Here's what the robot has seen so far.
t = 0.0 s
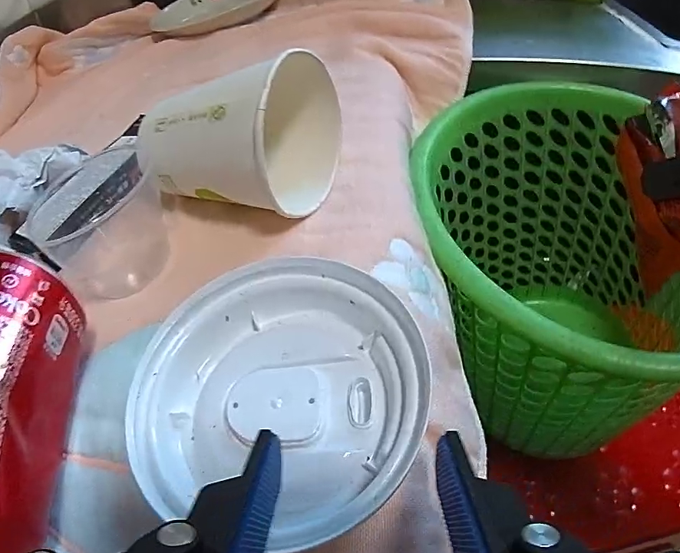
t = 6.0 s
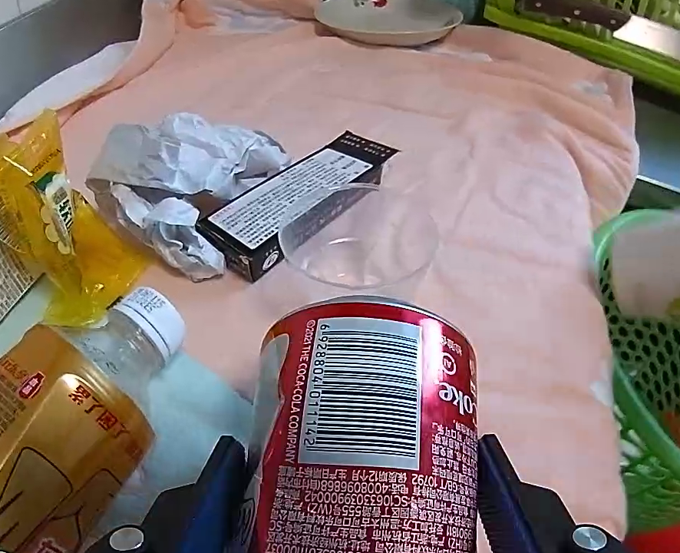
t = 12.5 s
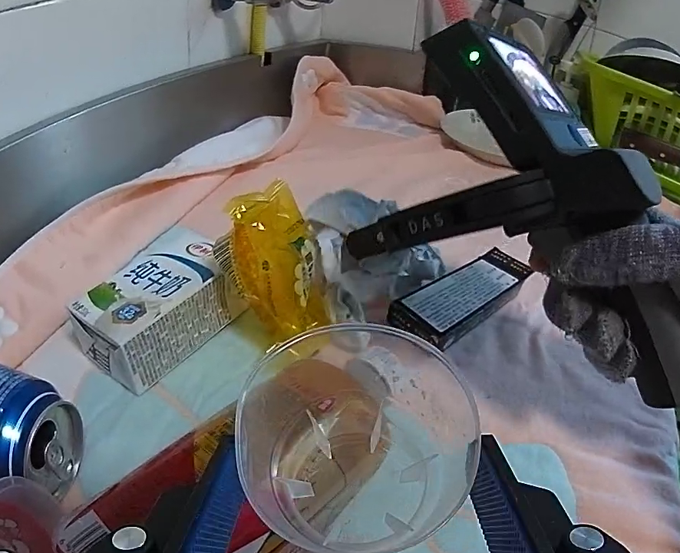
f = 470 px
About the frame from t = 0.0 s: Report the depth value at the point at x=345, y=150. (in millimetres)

Around 251mm

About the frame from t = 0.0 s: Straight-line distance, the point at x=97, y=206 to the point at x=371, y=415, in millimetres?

Around 199mm

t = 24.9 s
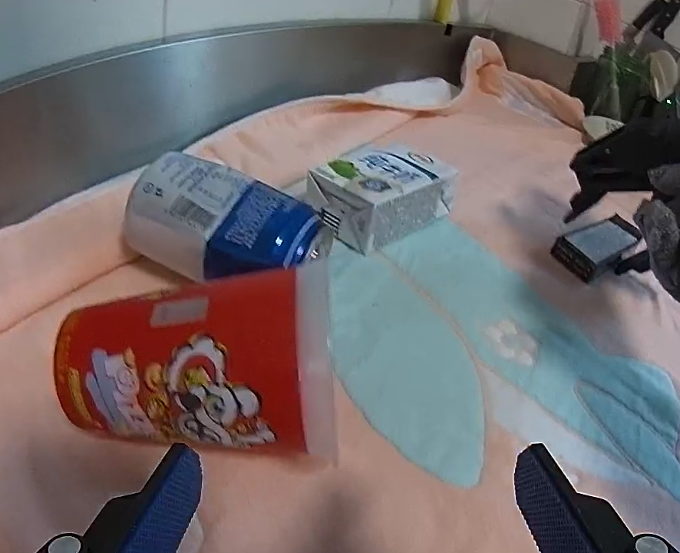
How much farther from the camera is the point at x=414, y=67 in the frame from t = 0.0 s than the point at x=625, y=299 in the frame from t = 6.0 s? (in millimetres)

118mm

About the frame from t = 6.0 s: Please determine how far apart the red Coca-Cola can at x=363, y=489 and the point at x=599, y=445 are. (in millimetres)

Around 144mm

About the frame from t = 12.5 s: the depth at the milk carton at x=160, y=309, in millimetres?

Around 257mm

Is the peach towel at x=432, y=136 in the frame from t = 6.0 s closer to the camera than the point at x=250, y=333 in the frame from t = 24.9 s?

No

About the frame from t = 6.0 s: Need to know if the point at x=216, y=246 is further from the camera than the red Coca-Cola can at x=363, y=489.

Yes

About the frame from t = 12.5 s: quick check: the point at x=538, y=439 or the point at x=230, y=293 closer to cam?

The point at x=538, y=439

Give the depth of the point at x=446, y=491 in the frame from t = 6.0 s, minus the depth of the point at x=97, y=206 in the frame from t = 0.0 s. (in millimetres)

-152mm

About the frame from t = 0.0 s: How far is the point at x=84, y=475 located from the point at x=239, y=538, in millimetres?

Around 105mm

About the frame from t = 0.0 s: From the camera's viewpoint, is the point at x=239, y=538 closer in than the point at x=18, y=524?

Yes

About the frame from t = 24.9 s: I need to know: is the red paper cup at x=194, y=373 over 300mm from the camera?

No

